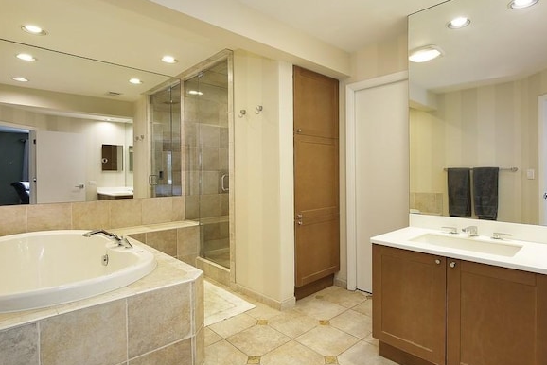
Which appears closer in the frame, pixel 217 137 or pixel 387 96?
pixel 387 96

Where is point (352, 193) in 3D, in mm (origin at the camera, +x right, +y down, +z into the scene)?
(827, 115, 3164)

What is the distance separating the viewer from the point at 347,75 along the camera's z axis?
312 centimetres

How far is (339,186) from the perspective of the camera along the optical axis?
3291mm

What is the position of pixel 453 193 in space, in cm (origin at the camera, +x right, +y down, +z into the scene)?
(136, 8, 228)

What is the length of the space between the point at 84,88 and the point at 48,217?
1.42 metres

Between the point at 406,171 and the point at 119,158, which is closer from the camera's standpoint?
the point at 406,171

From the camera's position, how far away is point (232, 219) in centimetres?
330

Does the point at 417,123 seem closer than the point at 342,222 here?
Yes

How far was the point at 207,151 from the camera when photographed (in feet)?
12.7

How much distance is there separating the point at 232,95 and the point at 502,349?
9.71ft

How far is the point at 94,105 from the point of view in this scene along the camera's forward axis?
3.40 meters

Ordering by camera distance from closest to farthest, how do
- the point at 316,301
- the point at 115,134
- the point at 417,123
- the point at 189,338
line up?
the point at 189,338 < the point at 417,123 < the point at 316,301 < the point at 115,134

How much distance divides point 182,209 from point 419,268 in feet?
9.89

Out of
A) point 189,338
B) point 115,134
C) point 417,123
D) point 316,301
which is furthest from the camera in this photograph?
point 115,134

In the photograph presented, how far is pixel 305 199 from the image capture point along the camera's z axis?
2961 mm

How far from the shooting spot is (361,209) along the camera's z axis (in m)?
3.14

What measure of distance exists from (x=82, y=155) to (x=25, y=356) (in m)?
2.41

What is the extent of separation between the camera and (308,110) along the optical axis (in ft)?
9.76

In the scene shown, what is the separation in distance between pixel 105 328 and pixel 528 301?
2098mm

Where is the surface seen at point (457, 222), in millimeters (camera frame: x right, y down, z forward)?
(1373, 301, 2243)

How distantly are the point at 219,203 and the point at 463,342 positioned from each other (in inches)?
108

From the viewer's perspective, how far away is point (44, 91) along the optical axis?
3084 millimetres
